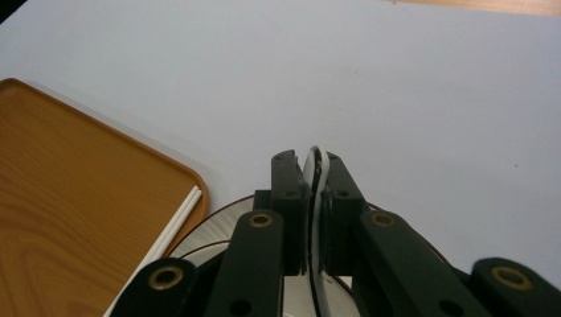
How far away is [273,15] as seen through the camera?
0.300 meters

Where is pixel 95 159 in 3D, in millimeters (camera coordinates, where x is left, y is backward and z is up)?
(170, -265, -1)

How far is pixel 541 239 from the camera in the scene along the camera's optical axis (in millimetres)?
154

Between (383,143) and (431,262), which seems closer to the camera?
(431,262)

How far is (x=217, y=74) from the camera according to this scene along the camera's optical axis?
28.1cm

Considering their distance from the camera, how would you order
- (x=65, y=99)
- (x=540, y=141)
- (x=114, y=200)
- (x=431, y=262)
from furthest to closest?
(x=65, y=99)
(x=114, y=200)
(x=540, y=141)
(x=431, y=262)

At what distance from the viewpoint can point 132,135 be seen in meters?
0.272

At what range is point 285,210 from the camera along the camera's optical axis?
78mm

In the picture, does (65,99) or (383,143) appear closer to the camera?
(383,143)

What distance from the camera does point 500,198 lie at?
0.550 ft

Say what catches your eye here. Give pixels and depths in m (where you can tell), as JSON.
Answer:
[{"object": "tray", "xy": [65, 184], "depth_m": 0.260}, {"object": "bowl", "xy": [314, 173]}, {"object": "plate", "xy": [218, 229], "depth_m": 0.176}, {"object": "chopsticks", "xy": [172, 229], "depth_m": 0.205}]

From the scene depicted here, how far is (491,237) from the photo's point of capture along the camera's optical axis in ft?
0.526

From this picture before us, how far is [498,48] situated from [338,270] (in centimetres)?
23.0

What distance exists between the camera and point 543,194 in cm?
16.3

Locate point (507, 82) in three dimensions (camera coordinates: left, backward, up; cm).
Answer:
(-15.9, -19.9, 5.3)

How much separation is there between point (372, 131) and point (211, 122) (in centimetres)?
13.6

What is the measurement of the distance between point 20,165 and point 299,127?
0.287 m

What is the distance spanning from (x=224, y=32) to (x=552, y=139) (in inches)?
11.47
